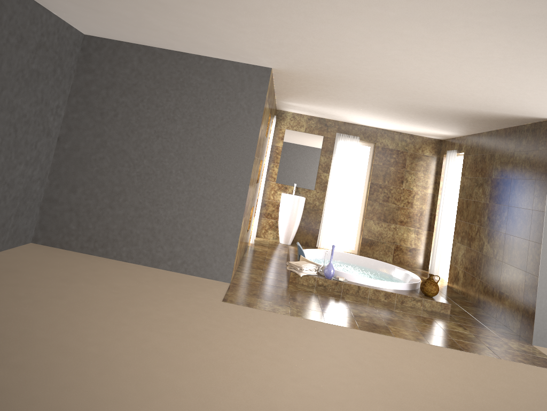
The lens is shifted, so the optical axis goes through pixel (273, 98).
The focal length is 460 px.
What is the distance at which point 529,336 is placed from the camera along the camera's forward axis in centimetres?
507

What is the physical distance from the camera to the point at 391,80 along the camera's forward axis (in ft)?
16.3

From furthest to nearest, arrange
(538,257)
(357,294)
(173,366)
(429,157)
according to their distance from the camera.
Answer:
(429,157), (357,294), (538,257), (173,366)

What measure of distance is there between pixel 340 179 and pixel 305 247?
1447 millimetres

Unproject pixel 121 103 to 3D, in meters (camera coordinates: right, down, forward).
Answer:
(-1.81, 0.05, 5.50)

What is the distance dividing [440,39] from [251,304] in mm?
3056

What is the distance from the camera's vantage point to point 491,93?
4766 millimetres

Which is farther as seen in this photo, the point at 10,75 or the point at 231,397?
the point at 10,75

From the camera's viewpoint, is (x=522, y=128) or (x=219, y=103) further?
(x=522, y=128)

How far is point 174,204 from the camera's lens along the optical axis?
5.31 m

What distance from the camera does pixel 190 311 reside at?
402cm

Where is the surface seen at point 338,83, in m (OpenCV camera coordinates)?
(0.80, -0.19, 5.66)

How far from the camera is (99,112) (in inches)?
216

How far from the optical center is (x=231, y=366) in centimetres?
310

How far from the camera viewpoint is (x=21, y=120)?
465 centimetres

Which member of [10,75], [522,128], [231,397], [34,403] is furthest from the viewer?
[522,128]

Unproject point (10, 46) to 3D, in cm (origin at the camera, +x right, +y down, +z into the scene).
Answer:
(-243, -48, 428)

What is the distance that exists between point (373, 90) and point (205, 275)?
116 inches

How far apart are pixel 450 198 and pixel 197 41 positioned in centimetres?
556

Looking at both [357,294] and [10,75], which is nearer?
[10,75]

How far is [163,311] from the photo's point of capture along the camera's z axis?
3.88 metres

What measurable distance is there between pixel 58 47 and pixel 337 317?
13.5ft

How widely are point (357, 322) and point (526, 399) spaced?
1545 mm
